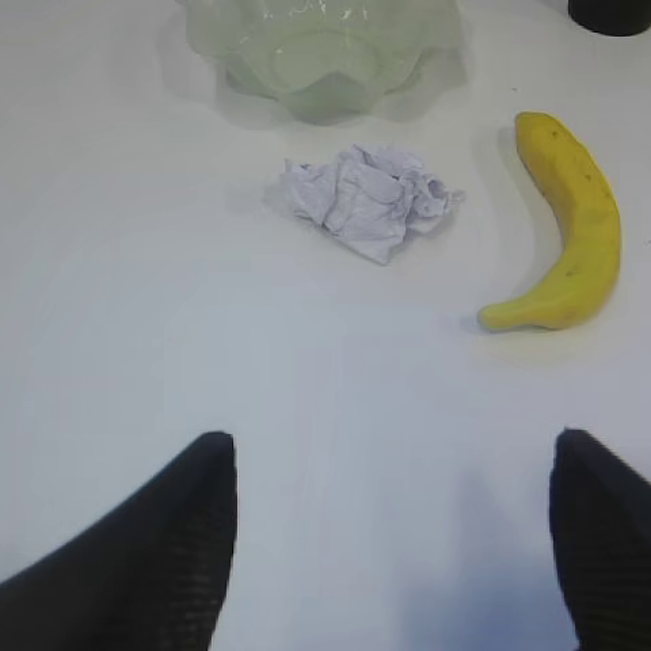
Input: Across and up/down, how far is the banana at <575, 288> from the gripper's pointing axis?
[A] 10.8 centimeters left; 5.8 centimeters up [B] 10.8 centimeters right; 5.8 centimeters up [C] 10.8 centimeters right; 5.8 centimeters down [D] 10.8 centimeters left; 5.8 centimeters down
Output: [C]
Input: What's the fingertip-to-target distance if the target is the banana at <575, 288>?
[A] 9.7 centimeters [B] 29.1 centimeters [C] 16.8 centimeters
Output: [B]
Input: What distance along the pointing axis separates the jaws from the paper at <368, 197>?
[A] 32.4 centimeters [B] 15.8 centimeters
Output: [A]
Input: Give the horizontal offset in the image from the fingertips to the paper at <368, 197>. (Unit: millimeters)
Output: 14 millimeters left
